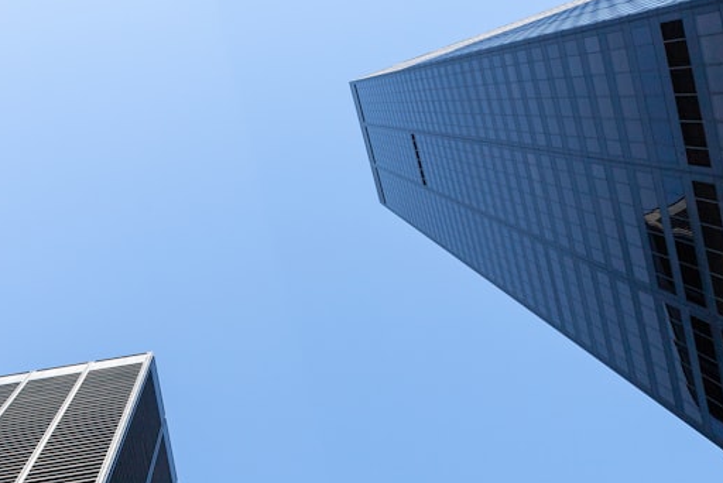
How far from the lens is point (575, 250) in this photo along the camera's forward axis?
76.9 metres

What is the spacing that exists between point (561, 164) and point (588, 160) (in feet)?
20.6

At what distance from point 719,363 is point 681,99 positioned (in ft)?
57.9

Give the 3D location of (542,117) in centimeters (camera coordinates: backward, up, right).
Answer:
(-7352, 1030, 1504)

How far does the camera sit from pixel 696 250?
175 ft

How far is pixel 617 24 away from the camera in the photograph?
178 feet

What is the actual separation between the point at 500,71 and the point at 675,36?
110ft

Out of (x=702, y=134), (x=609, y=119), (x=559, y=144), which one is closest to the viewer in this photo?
(x=702, y=134)

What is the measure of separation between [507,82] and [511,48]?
17.9 ft

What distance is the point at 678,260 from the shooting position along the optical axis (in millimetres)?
56384

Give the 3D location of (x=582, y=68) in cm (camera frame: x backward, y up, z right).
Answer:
(-6190, 1207, 1531)

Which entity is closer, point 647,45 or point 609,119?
point 647,45

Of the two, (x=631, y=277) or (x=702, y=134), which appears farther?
(x=631, y=277)

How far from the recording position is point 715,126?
154ft

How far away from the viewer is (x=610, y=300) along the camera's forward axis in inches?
2819

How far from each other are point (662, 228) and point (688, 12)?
15795 millimetres

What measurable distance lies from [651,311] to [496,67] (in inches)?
1153

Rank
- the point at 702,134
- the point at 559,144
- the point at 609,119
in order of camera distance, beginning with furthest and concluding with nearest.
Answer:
the point at 559,144 → the point at 609,119 → the point at 702,134

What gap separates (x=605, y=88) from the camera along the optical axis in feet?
194

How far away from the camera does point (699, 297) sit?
55123 mm

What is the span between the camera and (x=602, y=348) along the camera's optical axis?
77.5m

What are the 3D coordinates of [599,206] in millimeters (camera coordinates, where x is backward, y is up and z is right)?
(-67641, 2536, 18194)

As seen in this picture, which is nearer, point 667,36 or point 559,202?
point 667,36
